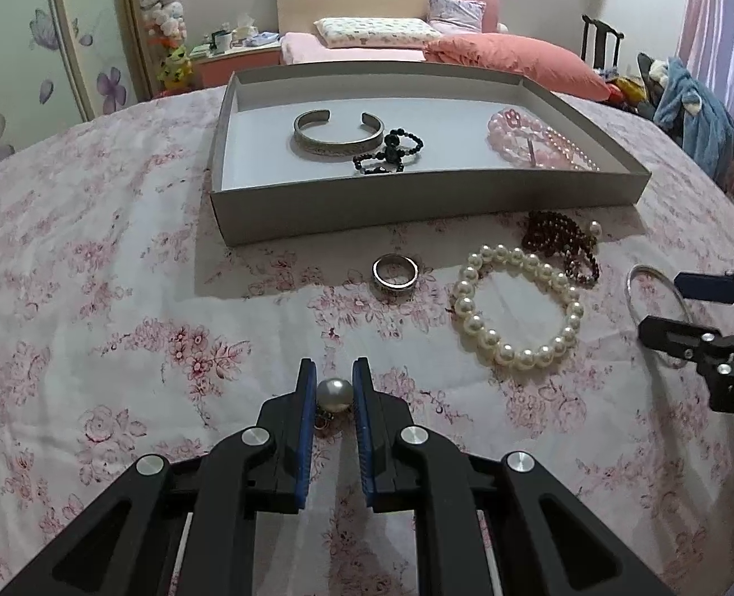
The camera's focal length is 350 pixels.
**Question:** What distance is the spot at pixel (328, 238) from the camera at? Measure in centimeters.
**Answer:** Approx. 17.1 centimetres

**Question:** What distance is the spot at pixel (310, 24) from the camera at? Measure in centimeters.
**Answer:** Approx. 153.9 centimetres

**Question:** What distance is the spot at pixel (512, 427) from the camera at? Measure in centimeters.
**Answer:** Approx. 12.0 centimetres

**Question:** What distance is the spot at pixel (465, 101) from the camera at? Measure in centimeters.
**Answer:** Approx. 30.3 centimetres

